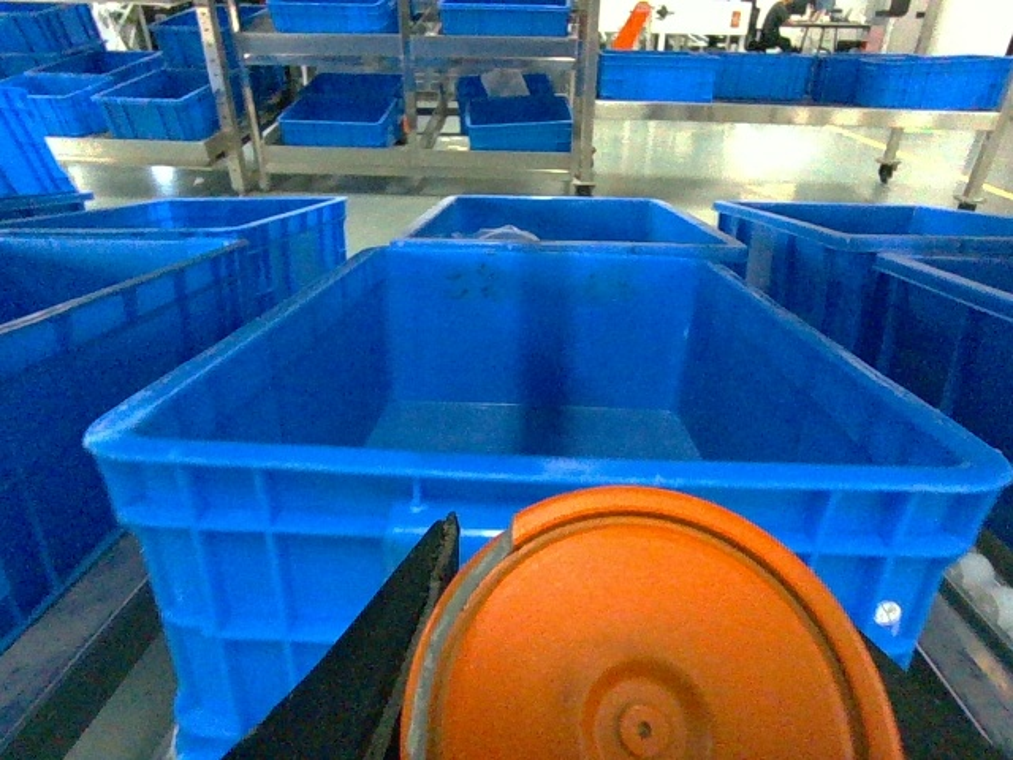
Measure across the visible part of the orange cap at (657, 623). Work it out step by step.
True size ≈ 4.3 cm
Edges: (426, 623), (850, 623)
Apparent size = 850 − 426 = 424 px
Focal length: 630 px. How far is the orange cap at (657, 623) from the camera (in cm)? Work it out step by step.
Distance from the camera = focal length × true size ÷ apparent size = 630 × 4.3 ÷ 424 = 6.4 cm
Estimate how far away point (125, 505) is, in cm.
21.9
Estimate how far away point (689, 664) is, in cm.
7.1
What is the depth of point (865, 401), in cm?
29.2
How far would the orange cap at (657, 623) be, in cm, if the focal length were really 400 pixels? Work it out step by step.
Distance from the camera = focal length × true size ÷ apparent size = 400 × 4.3 ÷ 424 = 4.1 cm
